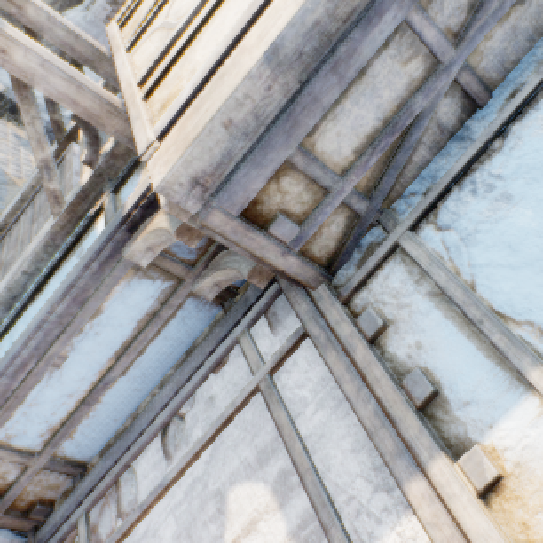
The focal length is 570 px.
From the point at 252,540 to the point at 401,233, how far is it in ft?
5.98

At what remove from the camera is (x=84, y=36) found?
16.3 feet

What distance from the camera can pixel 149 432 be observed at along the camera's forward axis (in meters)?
4.09

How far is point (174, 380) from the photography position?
13.5ft

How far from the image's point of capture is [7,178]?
37.0ft

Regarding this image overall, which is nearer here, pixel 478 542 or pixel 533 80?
pixel 478 542

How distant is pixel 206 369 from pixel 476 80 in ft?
8.13

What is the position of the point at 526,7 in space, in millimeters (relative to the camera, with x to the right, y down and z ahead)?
(1371, -1418, 2823)

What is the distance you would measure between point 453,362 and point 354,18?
1.72 m

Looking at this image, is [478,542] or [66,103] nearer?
[478,542]

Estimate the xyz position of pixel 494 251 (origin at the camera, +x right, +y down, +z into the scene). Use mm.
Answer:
(1106, -105, 2678)

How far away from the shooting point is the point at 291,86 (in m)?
2.77

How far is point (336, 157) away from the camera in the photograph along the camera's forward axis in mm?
3014

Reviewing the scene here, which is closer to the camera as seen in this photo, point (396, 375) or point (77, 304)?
point (396, 375)

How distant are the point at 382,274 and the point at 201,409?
155 cm

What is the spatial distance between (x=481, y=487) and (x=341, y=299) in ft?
4.26

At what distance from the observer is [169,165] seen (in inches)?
114

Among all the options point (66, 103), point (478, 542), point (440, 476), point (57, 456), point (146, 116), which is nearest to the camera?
point (478, 542)

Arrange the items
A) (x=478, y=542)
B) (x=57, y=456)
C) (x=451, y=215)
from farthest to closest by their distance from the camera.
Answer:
1. (x=57, y=456)
2. (x=451, y=215)
3. (x=478, y=542)

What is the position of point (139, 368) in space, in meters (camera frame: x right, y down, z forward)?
(-0.90, 0.66, 4.19)

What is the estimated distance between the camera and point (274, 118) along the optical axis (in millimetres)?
2840

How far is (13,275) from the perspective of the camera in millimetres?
4368

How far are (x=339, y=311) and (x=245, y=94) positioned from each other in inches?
50.6
